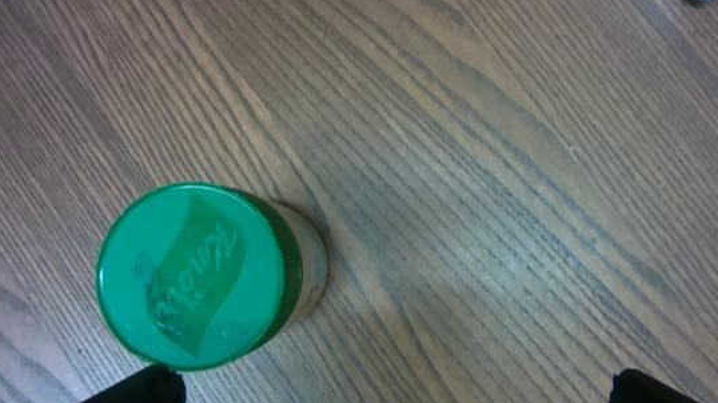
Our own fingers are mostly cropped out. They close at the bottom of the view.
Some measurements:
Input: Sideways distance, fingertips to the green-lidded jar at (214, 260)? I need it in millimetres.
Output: For the green-lidded jar at (214, 260): 65 millimetres to the left.
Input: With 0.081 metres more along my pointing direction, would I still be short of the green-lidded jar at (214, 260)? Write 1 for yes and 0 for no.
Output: 0
